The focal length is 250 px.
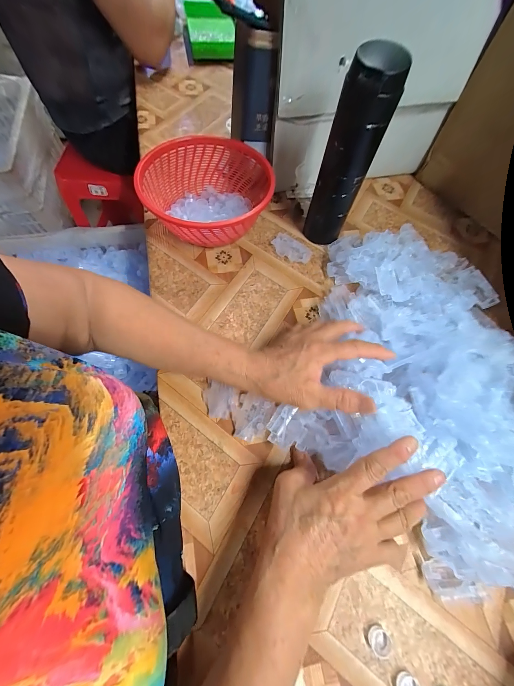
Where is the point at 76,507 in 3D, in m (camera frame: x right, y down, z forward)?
(-0.109, 0.099, 0.152)

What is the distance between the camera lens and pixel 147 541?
189mm

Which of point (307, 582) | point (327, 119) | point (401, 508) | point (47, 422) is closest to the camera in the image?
point (47, 422)

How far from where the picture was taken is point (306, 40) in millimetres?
311

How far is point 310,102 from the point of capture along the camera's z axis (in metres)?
0.374

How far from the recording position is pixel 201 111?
59.6 centimetres

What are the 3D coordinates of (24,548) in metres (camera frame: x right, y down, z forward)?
(-0.116, 0.103, 0.127)

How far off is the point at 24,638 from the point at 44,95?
1.096 metres

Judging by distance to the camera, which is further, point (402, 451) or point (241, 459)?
point (241, 459)

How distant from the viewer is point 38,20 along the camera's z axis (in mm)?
552

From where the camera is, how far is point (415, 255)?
0.406 m

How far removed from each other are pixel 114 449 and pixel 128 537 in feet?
0.194

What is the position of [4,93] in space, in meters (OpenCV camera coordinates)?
(-1.169, -1.158, 1.175)

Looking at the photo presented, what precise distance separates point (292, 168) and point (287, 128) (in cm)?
6.3

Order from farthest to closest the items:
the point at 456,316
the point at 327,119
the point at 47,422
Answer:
the point at 327,119 → the point at 456,316 → the point at 47,422

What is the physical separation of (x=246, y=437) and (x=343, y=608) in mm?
191

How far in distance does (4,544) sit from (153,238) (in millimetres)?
418

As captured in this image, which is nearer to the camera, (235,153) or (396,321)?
(396,321)

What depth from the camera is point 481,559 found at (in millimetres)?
249

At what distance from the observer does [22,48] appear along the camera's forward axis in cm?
60.8

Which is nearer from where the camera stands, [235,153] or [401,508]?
[401,508]

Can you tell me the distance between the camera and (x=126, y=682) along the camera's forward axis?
0.450ft

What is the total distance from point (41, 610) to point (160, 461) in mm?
141
